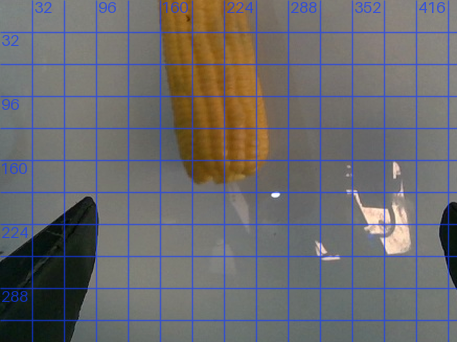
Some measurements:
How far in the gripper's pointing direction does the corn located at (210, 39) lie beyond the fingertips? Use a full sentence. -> Along where the gripper points, the separation between its tips and the corn located at (210, 39) is 12 cm.
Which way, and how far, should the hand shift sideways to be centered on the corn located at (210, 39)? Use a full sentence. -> Compared with the fingertips, the corn located at (210, 39) sits off to the side by 2 cm left.
